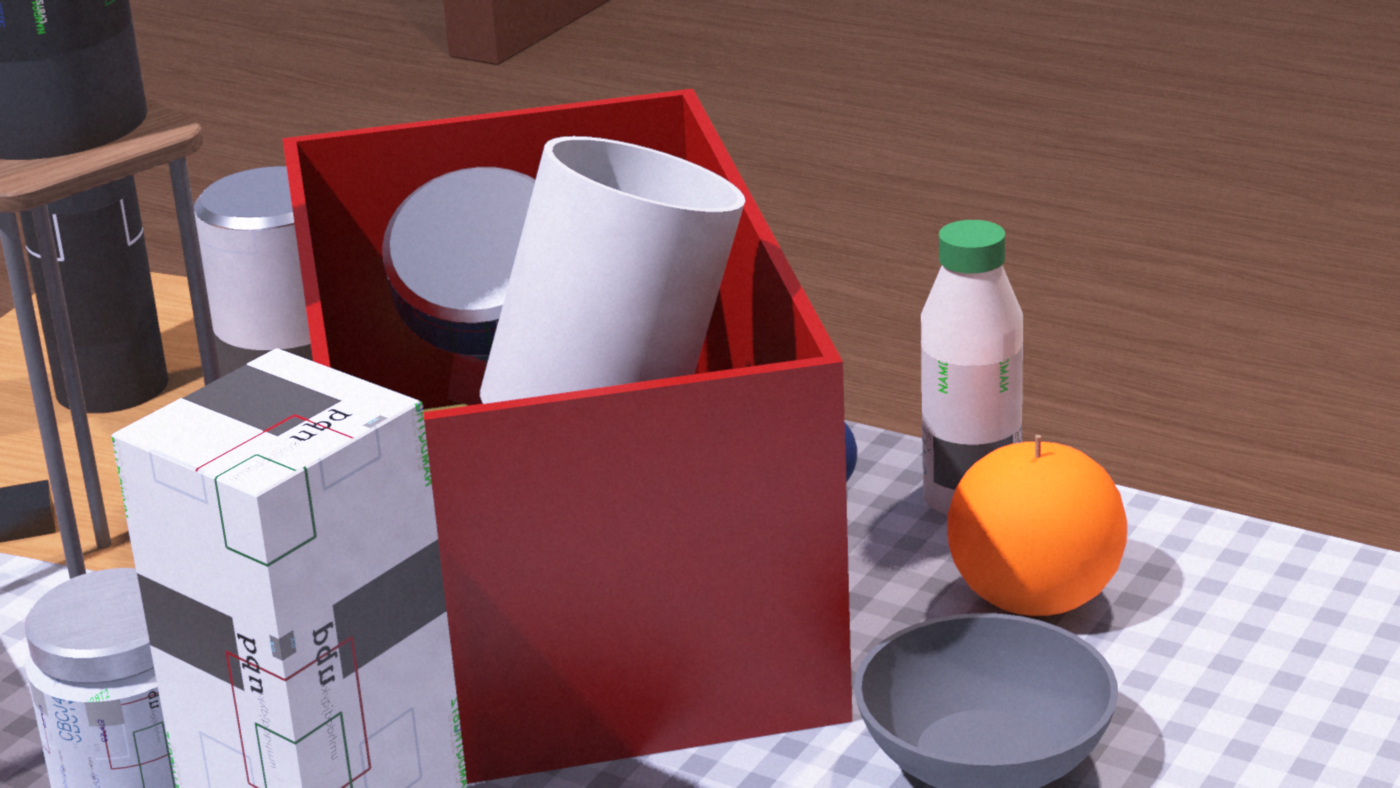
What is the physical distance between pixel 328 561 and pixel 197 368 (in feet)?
1.777

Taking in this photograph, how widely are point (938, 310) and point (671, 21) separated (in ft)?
8.555

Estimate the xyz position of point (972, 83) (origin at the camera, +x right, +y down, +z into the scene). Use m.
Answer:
(0.372, -0.424, 3.420)

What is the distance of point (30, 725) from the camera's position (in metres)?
1.075

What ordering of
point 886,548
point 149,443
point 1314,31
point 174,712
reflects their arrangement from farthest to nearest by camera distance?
point 1314,31, point 886,548, point 174,712, point 149,443

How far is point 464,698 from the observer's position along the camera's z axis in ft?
3.291

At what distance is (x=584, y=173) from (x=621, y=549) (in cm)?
16.3

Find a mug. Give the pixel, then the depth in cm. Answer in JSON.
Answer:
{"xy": [611, 271], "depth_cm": 97.8}

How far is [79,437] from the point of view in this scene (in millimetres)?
1172

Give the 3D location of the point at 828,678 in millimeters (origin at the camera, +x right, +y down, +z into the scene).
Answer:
(53, 117, 1034)

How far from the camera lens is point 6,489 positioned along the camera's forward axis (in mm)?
1225

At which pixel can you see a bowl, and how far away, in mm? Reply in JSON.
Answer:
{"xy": [986, 700], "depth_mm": 1045}

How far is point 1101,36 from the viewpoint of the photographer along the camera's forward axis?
11.659ft

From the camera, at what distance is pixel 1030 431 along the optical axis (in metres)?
2.566

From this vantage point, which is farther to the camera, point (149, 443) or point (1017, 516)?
point (1017, 516)

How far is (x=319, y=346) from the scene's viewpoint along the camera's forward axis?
1.000 m

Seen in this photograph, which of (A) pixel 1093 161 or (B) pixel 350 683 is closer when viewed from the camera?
(B) pixel 350 683

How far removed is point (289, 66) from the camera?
11.856 feet

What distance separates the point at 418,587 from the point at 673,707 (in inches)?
6.88
